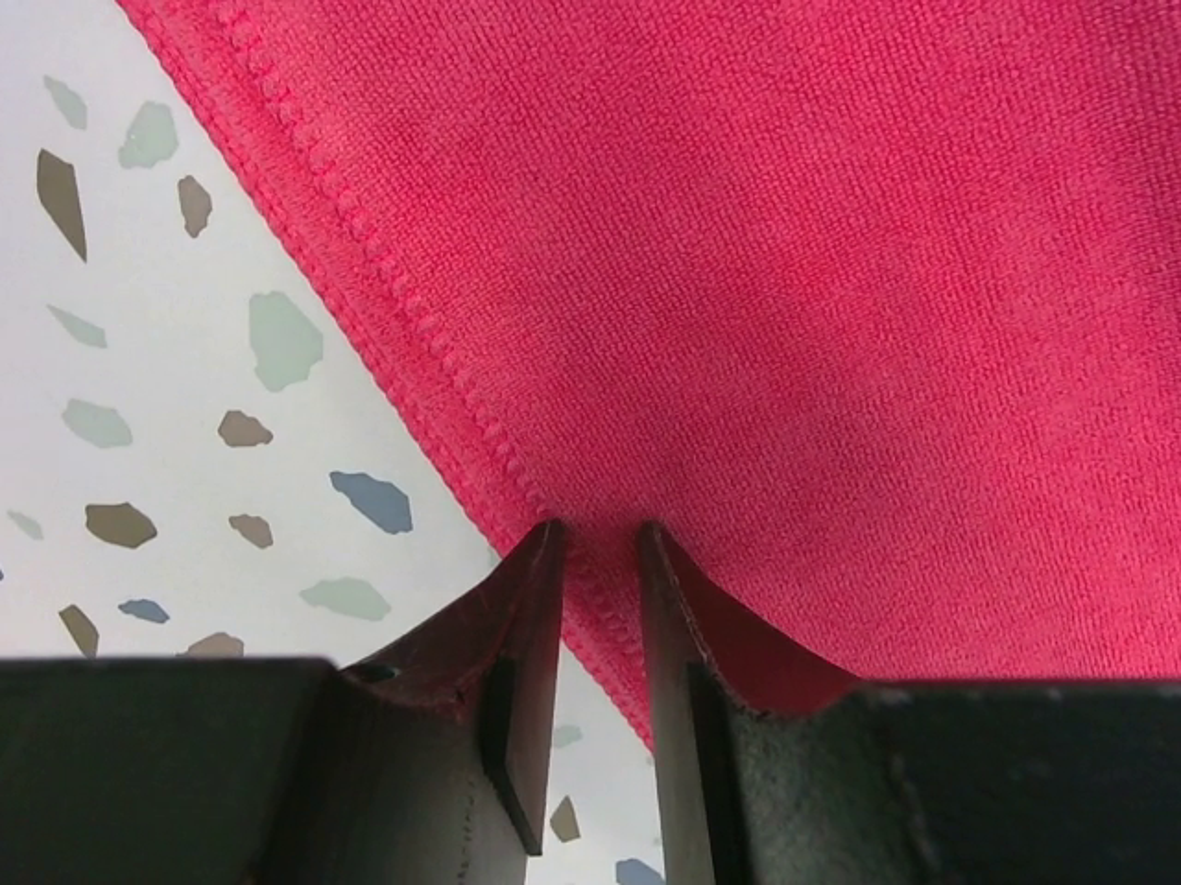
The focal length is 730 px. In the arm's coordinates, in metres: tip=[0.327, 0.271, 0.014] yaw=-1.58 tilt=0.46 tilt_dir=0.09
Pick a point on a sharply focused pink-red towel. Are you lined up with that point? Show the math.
Sharply focused pink-red towel: at (798, 281)
Going straight down, the gripper lands at: (599, 533)
Gap right in the picture: about 0.035 m
Gap up in the picture: about 0.053 m
Picture right, in the arm's axes = (cos(yaw), sin(yaw)) = (cos(-1.58), sin(-1.58)) = (-0.009, -1.000)
Picture up, in the arm's axes = (-sin(yaw), cos(yaw)) = (1.000, -0.009)
Move = gap right * picture right + gap up * picture up = 0.035 * (-0.009, -1.000) + 0.053 * (1.000, -0.009) = (0.053, -0.035) m
Target = tip + move = (0.327, 0.271) + (0.053, -0.035) = (0.380, 0.236) m
Distance to move = sqrt(0.053^2 + (-0.035)^2) = 0.064 m
Lined up (within 0.02 m)? 0.064 >= 0.02, so no
